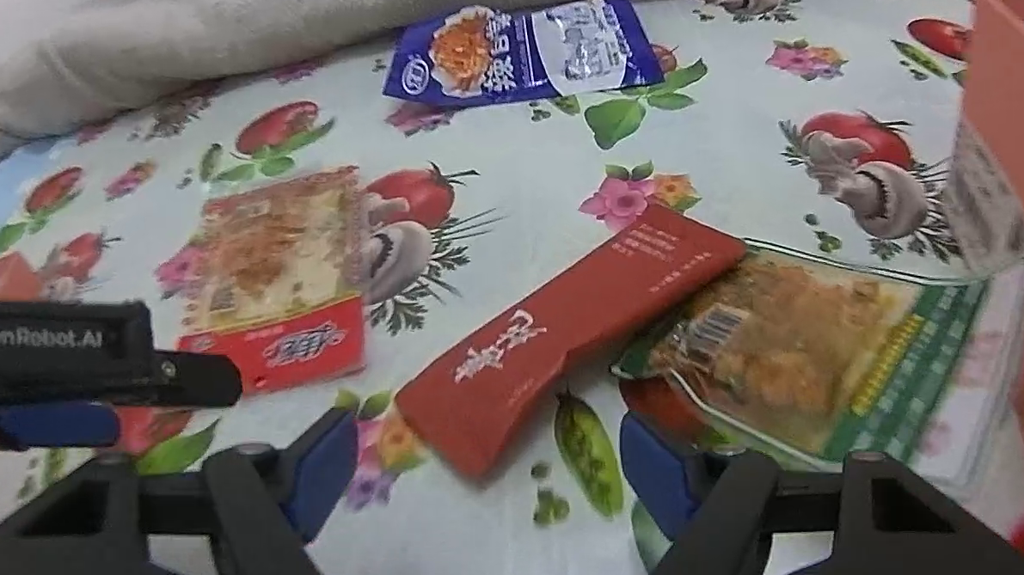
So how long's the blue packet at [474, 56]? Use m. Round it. It comes to about 0.18 m.
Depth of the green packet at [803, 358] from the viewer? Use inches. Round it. The depth is 8 in.
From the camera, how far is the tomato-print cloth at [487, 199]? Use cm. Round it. It's 33 cm away.
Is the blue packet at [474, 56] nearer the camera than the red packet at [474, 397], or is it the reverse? The red packet is nearer.
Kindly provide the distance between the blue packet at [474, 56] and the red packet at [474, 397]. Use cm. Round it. They're about 28 cm apart.
